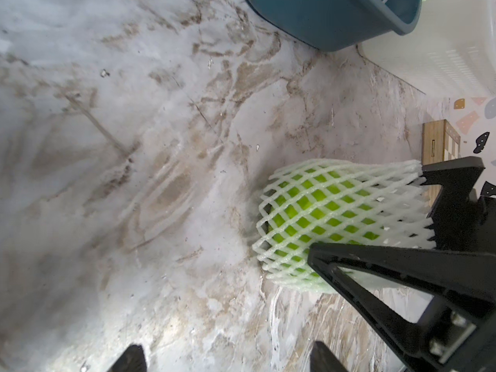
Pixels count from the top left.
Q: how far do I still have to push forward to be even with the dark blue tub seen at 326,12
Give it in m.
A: approximately 0.136 m
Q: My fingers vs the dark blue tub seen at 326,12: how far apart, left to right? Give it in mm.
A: right: 60 mm
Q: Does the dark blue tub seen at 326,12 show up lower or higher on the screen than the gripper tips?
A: higher
